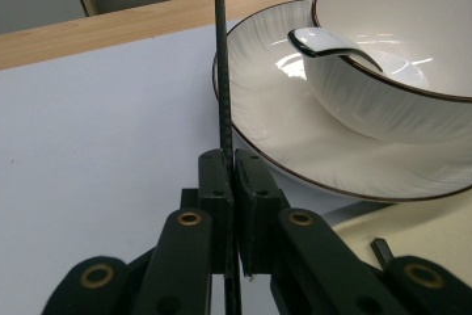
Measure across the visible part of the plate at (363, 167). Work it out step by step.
Real size ≈ 16.2 cm
Opposite edges: (230, 31), (423, 198)
Size in pixels = sqrt((423 - 230)^2 + (198 - 31)^2) = 255 px
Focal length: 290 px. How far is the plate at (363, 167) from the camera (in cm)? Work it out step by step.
Depth = focal length * real size / size in pixels = 290 * 16.2 / 255 = 18.4 cm
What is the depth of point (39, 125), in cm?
21.0
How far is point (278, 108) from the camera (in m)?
0.200
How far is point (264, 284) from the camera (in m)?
0.143
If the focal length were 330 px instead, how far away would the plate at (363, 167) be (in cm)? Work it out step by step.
Depth = focal length * real size / size in pixels = 330 * 16.2 / 255 = 21.0 cm
